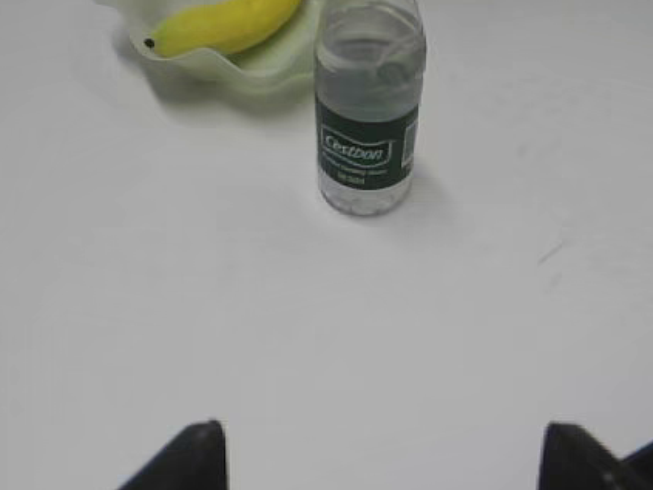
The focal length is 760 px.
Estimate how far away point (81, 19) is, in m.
0.583
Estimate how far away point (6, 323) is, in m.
0.413
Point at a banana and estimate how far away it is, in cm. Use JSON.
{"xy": [235, 23], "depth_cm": 52.9}
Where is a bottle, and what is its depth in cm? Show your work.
Location: (369, 39)
Endpoints: (315, 73), (423, 73)
Size in pixels = 423 − 315 = 108 px
Physical size ≈ 5.7 cm
Distance = focal length × physical size ÷ size in pixels = 760 × 5.7 ÷ 108 = 40.1 cm
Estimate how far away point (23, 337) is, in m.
0.408
